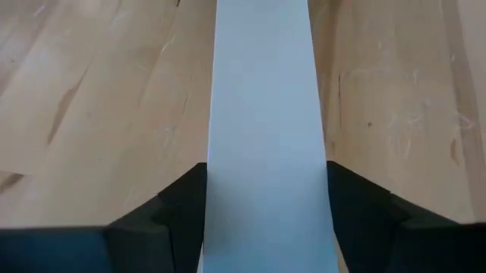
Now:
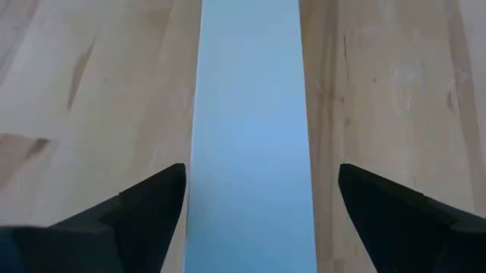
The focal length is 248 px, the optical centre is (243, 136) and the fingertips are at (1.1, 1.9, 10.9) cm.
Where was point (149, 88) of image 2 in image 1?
[133, 124]
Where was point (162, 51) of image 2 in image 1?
[150, 86]
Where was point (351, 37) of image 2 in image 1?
[346, 78]
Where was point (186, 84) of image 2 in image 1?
[171, 120]
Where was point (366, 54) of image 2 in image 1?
[362, 97]
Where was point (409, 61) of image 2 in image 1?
[408, 106]
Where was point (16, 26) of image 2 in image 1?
[12, 62]
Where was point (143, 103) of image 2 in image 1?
[125, 139]
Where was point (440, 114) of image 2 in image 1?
[443, 165]
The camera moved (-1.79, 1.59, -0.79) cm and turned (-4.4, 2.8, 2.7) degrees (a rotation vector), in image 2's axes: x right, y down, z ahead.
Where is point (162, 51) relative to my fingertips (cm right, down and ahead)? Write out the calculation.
Same point in image 1: (150, 86)
Lens distortion: small
Without the rotation = (150, 86) rotated by (4.4, -2.8, -2.7) degrees = (131, 70)
Shift in x = 131 - 162 = -31 px
Pixels from centre = 131 - 243 = -112 px
Depth = (focal length * move right - pixels from centre * move ahead) / shift = (248 * (-1.79) - (-112) * (-0.79)) / (-31) = (-443.92 - 88.48) / (-31) = -532.4 / (-31) = 17.2 cm
Right of the camera = (x - centre x) * depth / focal length = (162 - 243) * 17.2 / 248 = -5.6 cm
Down from the camera = (y - centre y) * depth / focal length = (51 - 136) * 17.2 / 248 = -5.9 cm
From the fingertips = (right, down, depth) - fingertips = (-5.6, -5.9, 17.2) - (1.1, 1.9, 10.9) = (-6.7, -7.8, 6.3) cm
Between the fingers? no
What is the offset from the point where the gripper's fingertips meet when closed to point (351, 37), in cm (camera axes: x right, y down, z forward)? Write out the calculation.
Same point in image 1: (346, 78)
Lens distortion: small
Without the rotation = (346, 78) rotated by (4.4, -2.8, -2.7) degrees = (331, 54)
Shift in x = 331 - 351 = -20 px
Pixels from centre = 331 - 243 = 88 px
Depth = (focal length * move right - pixels from centre * move ahead) / shift = (248 * (-1.79) - 88 * (-0.79)) / (-20) = (-443.92 - (-69.52)) / (-20) = -374.4 / (-20) = 18.7 cm
Right of the camera = (x - centre x) * depth / focal length = (351 - 243) * 18.7 / 248 = 8.1 cm
Down from the camera = (y - centre y) * depth / focal length = (37 - 136) * 18.7 / 248 = -7.5 cm
From the fingertips = (right, down, depth) - fingertips = (8.1, -7.5, 18.7) - (1.1, 1.9, 10.9) = (7.0, -9.4, 7.8) cm
Between the fingers? no
